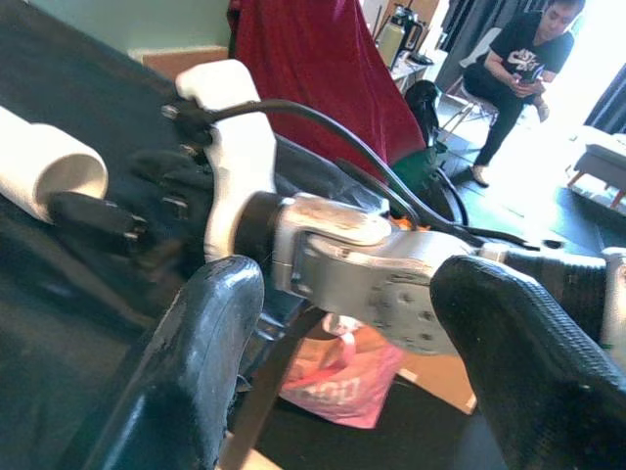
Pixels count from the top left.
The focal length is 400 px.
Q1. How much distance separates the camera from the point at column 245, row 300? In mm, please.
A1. 89

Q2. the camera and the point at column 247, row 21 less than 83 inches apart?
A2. Yes

